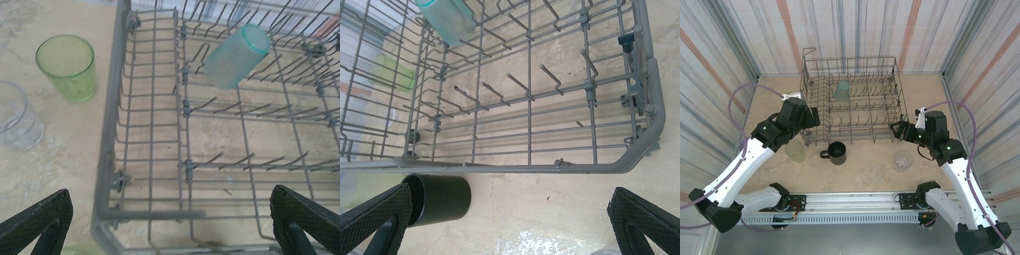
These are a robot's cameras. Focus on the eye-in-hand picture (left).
<question>5 inches wide hole, the teal cup @ <234, 56> pass or not</question>
<answer>Yes</answer>
<question>Do you think the green cup @ <68, 66> or the table @ <31, 181> is closer to the camera?</question>
<answer>The table</answer>
<question>Please estimate how far the table @ <31, 181> lies from the green cup @ <68, 66>. Measure in inches.</question>
<answer>Around 8.3 inches</answer>
